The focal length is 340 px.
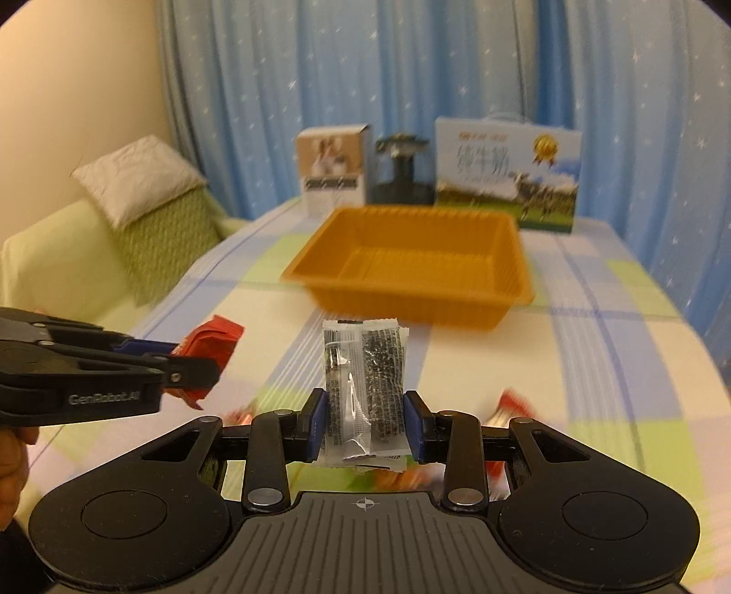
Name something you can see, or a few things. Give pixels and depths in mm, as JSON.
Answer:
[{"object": "red packet", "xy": [210, 347], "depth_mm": 193}, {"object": "orange tray", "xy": [411, 269], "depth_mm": 481}]

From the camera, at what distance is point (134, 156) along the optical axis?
3.342 ft

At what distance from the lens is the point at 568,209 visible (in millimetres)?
544

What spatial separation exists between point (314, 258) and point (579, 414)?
0.35m

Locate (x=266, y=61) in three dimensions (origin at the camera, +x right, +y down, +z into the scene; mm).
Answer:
(-352, -920, 951)

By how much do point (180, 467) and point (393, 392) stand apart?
0.10 m

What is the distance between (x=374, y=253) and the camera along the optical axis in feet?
1.74

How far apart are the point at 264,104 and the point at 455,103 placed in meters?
0.72

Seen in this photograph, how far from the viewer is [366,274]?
48.4 cm

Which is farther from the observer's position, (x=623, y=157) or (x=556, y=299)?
(x=623, y=157)

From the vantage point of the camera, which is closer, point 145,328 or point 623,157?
point 145,328

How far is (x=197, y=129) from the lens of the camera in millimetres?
1243

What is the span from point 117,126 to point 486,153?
1.53 meters

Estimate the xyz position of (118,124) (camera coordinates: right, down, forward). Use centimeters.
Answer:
(-110.9, -86.6, 106.0)

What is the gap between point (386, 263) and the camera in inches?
19.69

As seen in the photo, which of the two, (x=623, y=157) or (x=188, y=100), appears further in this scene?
(x=188, y=100)

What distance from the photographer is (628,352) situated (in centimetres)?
30.9

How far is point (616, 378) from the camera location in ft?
0.94
